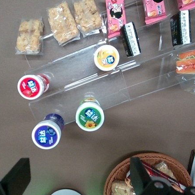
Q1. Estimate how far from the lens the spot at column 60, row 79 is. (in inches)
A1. Roughly 21.1 in.

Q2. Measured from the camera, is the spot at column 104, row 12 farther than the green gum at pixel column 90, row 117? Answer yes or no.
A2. Yes.

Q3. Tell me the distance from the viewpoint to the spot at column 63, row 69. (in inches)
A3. That's 20.9 in.

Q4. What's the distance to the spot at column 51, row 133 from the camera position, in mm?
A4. Its depth is about 324 mm.

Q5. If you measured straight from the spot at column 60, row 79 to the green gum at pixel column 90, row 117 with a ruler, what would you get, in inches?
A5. ~10.0 in

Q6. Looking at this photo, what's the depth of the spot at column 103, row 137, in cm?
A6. It's about 57.6 cm away.

